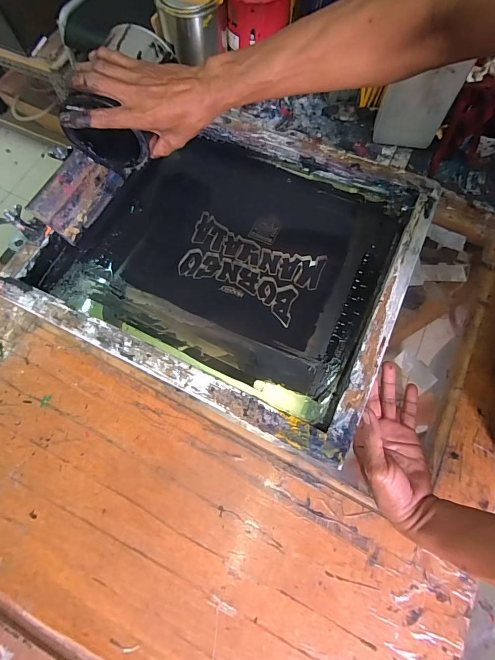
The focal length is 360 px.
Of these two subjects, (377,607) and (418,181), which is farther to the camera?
(418,181)

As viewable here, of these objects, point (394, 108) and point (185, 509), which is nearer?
point (185, 509)

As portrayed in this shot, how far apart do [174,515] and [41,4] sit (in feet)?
4.322

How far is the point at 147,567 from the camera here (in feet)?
1.436

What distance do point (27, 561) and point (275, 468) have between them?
304 mm

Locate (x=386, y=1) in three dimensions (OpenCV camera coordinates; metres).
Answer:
(0.124, -0.295, 0.289)

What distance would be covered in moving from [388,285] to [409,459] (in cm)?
20.7

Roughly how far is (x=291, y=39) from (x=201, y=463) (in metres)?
0.483

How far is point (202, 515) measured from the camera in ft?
1.476

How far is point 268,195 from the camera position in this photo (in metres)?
0.540

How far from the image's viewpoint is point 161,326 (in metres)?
0.489

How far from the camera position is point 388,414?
462 millimetres

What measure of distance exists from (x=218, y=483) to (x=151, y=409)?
0.125 metres

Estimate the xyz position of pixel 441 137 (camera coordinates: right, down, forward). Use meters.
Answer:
(0.320, -0.323, 0.558)

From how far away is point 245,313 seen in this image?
48.8cm

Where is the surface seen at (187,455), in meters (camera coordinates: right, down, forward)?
(-0.076, 0.152, 0.468)

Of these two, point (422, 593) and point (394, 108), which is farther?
point (394, 108)

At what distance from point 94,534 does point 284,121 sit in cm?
67.5

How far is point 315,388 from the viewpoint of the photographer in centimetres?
45.5

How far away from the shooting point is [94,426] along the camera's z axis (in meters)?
0.477

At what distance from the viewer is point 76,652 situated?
41.3 centimetres
